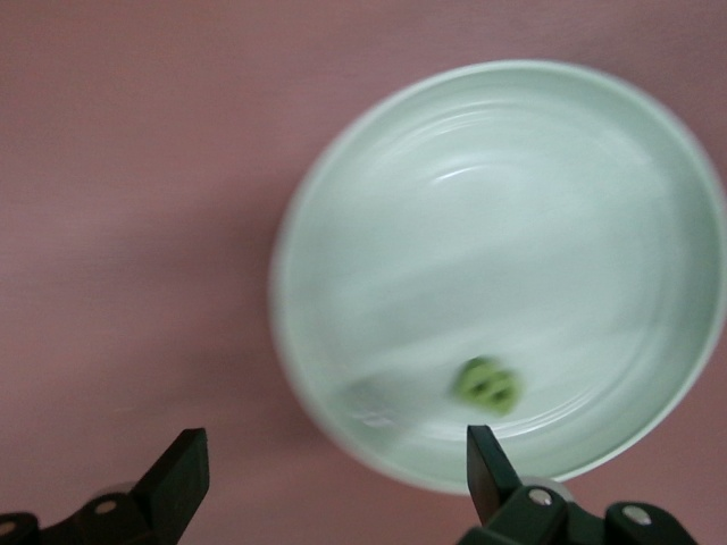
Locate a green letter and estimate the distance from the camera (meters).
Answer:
(490, 383), 0.224 meters

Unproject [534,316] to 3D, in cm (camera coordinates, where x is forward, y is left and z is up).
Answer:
(21.9, -8.4, -2.1)

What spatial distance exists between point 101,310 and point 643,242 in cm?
26.7

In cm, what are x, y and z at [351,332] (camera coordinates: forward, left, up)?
(21.7, 0.7, -2.8)

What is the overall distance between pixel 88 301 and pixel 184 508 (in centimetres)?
13.7

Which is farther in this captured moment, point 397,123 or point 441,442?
point 441,442

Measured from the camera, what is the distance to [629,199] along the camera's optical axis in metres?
0.199

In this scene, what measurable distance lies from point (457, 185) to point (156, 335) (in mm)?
168

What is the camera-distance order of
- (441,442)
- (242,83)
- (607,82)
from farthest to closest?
(441,442)
(242,83)
(607,82)

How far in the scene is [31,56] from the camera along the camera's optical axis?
7.59 inches

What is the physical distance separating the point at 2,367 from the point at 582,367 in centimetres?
30.1

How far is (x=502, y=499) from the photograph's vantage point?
112 mm

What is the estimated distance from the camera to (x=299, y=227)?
0.188 m

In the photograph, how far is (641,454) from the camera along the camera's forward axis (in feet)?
0.787

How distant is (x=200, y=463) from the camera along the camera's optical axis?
0.143 metres

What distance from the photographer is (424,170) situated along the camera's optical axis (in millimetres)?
200

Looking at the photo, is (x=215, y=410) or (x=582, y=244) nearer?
(x=582, y=244)

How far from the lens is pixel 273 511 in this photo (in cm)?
25.0
